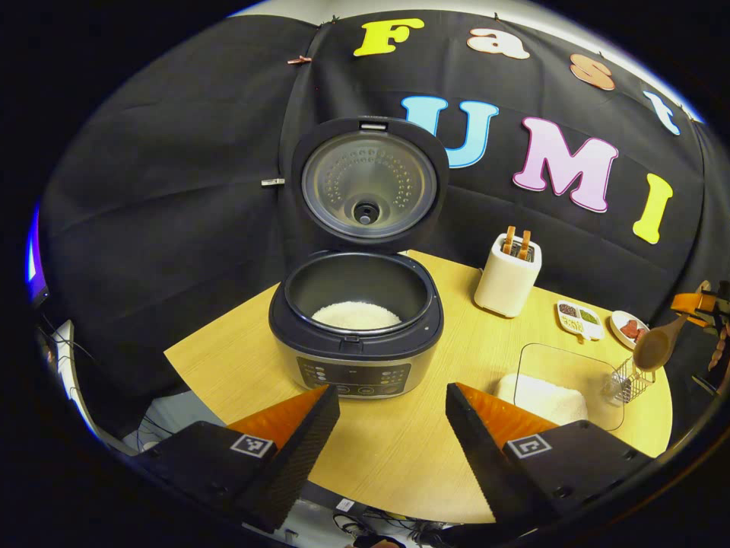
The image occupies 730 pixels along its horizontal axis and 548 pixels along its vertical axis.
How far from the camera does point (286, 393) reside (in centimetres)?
32.3

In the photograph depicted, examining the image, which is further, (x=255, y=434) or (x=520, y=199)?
(x=520, y=199)

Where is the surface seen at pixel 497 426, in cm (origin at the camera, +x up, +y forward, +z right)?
(-8.0, 7.7, 5.8)

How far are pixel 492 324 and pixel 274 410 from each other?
0.52m

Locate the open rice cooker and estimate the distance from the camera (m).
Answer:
(357, 335), 0.250 m

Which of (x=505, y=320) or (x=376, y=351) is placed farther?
(x=505, y=320)

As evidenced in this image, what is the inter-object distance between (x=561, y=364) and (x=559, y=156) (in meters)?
0.69

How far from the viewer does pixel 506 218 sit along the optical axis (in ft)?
2.17

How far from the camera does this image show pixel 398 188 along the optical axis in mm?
350

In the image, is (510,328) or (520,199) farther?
(520,199)

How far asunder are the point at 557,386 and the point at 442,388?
0.709 feet

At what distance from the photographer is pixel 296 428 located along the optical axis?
88 millimetres

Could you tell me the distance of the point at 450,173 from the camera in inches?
27.00

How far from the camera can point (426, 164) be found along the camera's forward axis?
0.30 metres

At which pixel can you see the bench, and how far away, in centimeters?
[393, 457], 23.1 centimeters

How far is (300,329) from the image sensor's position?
0.26 metres

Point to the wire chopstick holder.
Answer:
[624,383]

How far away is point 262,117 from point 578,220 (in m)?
1.23

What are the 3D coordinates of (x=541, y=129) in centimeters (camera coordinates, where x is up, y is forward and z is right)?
(53.1, 47.6, 52.9)

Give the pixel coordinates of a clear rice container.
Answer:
(559,384)

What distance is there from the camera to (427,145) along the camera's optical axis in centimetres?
26.8
